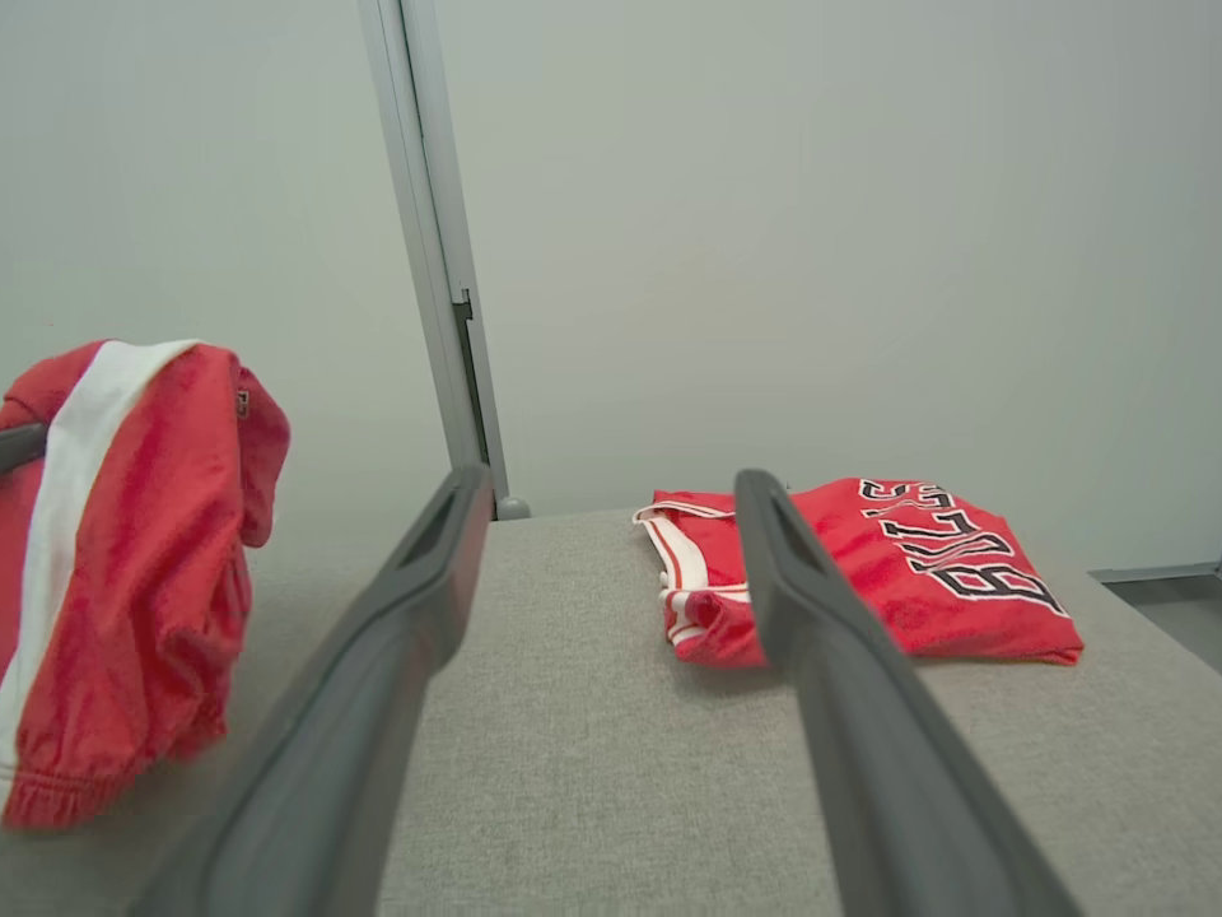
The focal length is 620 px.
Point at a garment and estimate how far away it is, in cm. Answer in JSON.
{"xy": [89, 638], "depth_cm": 17.9}
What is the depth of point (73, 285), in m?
0.648
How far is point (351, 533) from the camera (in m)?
0.769
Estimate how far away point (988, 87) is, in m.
0.604
